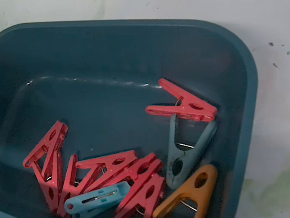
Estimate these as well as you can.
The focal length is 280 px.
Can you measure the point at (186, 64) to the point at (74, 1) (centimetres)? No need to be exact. 19 cm
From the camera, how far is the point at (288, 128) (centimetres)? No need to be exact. 25 cm
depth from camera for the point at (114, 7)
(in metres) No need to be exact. 0.34 m
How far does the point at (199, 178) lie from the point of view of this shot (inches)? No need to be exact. 9 in
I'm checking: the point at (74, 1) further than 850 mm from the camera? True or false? false
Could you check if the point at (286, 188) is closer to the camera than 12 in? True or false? true
